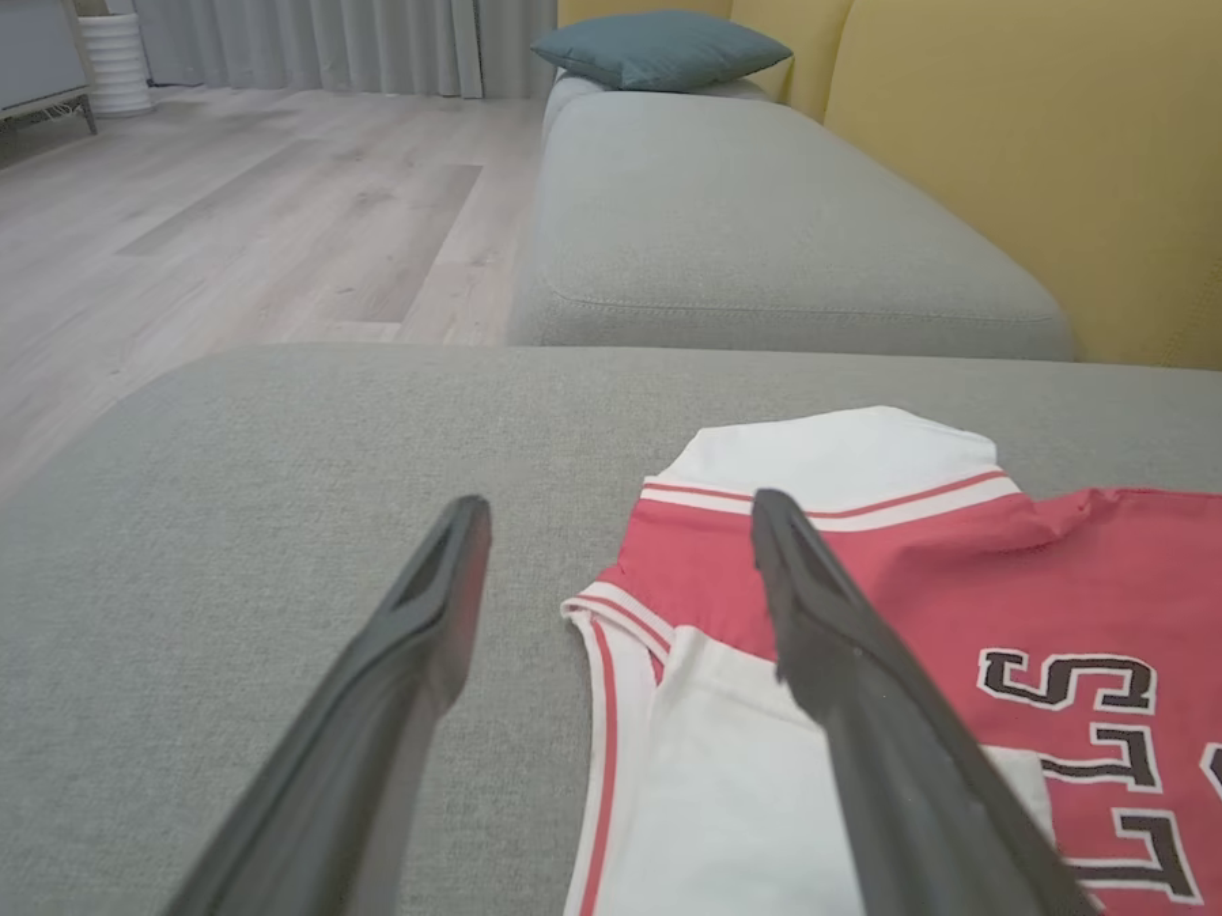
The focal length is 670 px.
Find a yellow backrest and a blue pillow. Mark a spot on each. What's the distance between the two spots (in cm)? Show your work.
Yellow backrest: at (1181, 105), depth ≈ 57.3 cm
Blue pillow: at (680, 50), depth ≈ 150.3 cm
Difference in the image plane ≈ 71.1 cm
Depth difference = 150.3 - 57.3 = 93.0 cm
Straight-line distance = √(difference in the image plane² + depth difference²) = √(71.1² + 93.0²) = 117.1 cm
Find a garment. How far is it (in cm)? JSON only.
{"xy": [1199, 642], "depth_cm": 25.1}
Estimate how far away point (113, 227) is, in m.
1.61
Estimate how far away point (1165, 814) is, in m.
0.20
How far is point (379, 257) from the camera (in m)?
1.53
